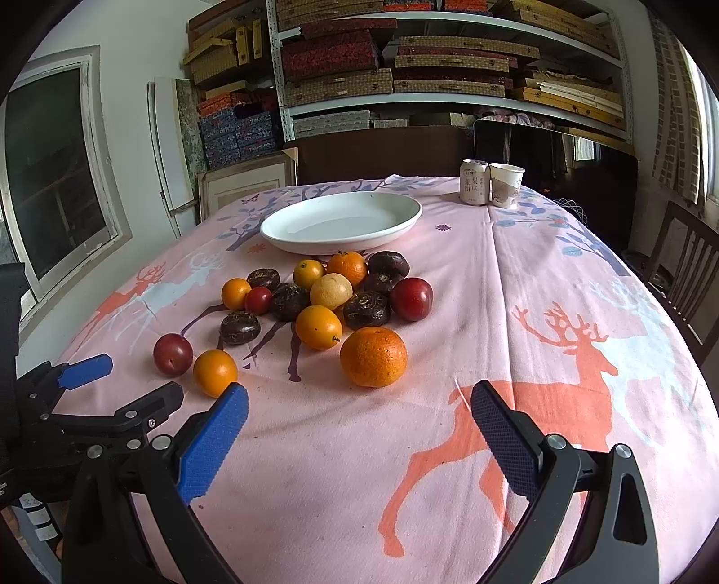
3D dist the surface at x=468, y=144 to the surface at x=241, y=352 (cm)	127.4
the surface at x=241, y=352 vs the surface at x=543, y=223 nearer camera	surface at x=241, y=352
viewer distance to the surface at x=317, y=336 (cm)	21.8
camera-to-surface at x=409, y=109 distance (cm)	116.6
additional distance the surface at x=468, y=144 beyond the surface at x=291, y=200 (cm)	40.6
